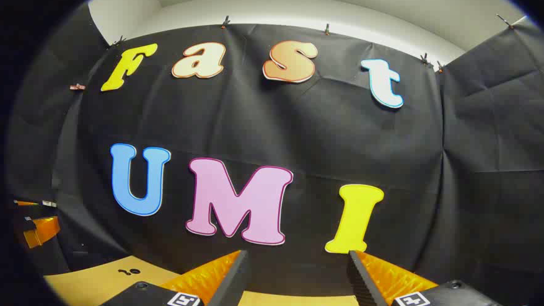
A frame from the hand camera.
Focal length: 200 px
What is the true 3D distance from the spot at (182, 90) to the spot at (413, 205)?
roughly 40.6 inches
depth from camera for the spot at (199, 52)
It's roughly 28.5 inches from the lens.
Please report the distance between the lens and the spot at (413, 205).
23.9 inches.
